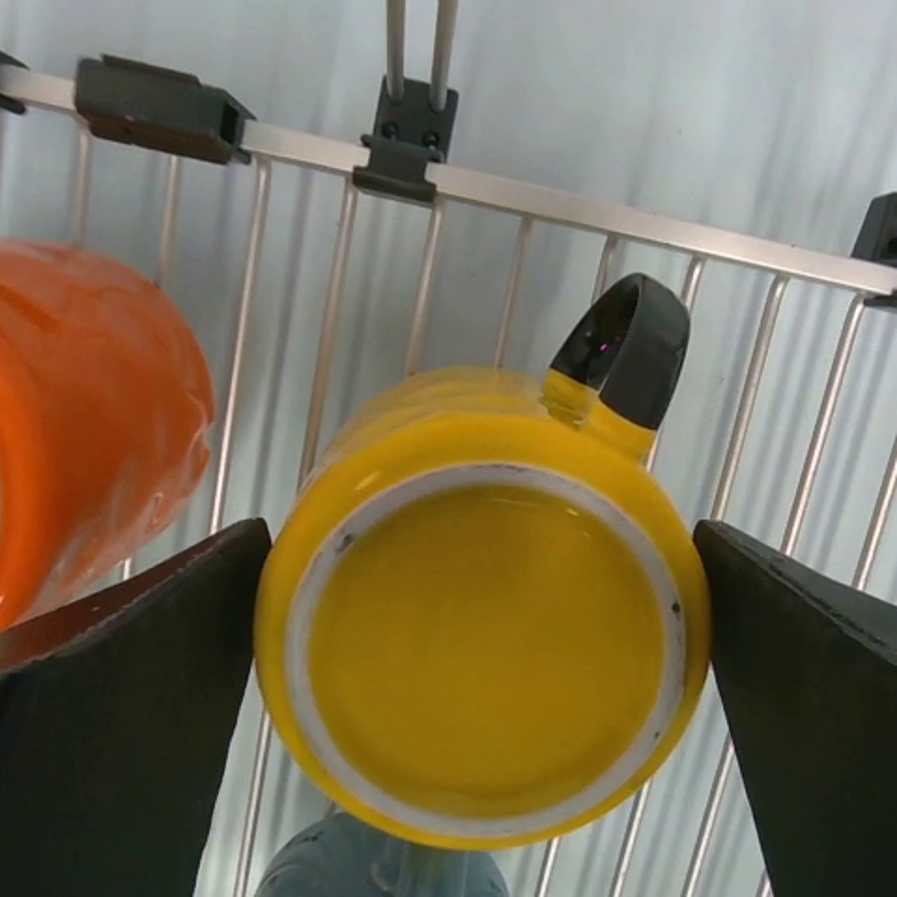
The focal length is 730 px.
### To touch the yellow mug near (486, 647) and then the orange mug near (10, 430), should the gripper travel to the left or right?
left

### If an outpainting tool extended the scene outward past the yellow mug near (486, 647), away from the orange mug near (10, 430), which border would grow, right or left?
right

### Scanning this photo from bottom to top, which do you reach first, the yellow mug near (486, 647) or the orange mug near (10, 430)?
the yellow mug

